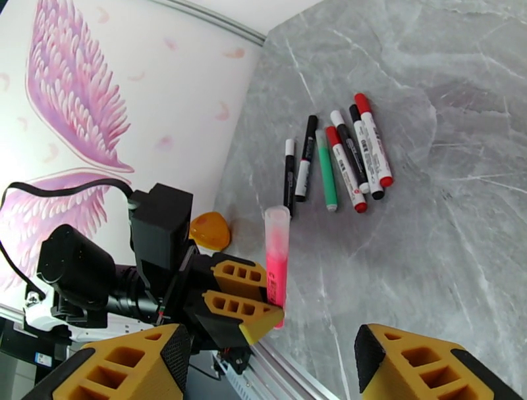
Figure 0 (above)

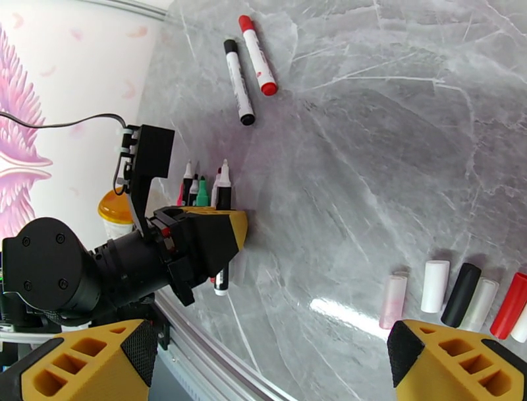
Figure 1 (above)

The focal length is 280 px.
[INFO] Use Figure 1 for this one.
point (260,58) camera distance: 0.270 meters
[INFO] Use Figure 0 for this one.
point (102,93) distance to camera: 0.596 meters
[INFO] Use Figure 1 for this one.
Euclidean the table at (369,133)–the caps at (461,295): 0.131 meters
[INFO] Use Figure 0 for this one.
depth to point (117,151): 0.651 meters
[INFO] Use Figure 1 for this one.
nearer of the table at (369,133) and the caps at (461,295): the caps
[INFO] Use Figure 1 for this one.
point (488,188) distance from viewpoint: 0.128 meters
